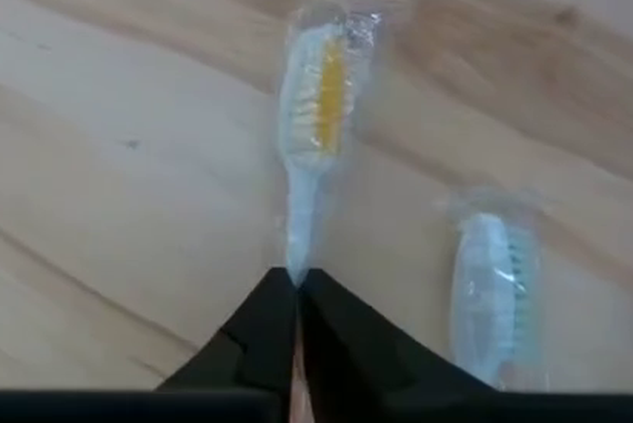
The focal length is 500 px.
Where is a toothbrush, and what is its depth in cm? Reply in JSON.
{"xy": [492, 303], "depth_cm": 10.7}
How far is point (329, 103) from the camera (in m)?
0.116
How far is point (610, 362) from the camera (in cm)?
10.5
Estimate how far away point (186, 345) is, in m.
0.115
